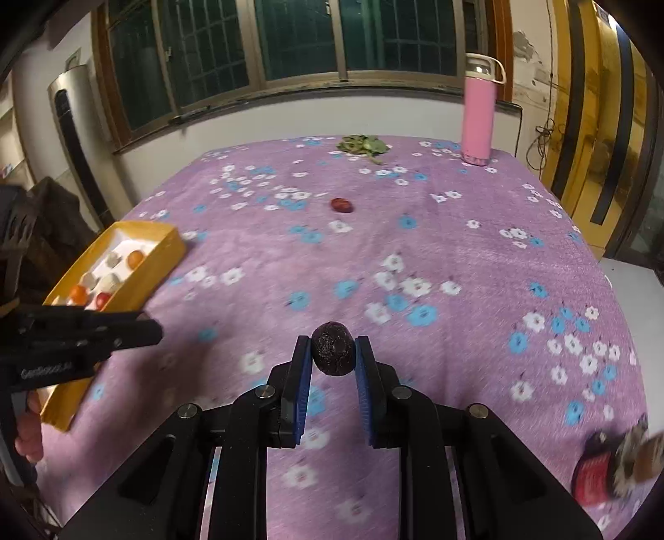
How much more distant from the viewpoint is the spot at (325, 265) than the spot at (271, 365), in centimeters? Use a full sentence.
With the spot at (271, 365) set to zero depth, the spot at (325, 265) sits at 7.0 cm.
Which one's further back, the dark round fruit at (333, 349) or the spot at (350, 438)? Use a full sentence.
Given the dark round fruit at (333, 349) and the spot at (350, 438), the farther one from the lens is the spot at (350, 438).
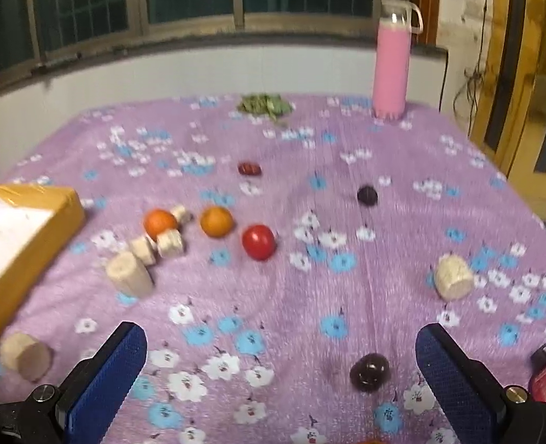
Which one's further back, the spot at (487, 251) or the spot at (138, 216)? Use a full sentence.
Given the spot at (487, 251) and the spot at (138, 216), the farther one from the lens is the spot at (138, 216).
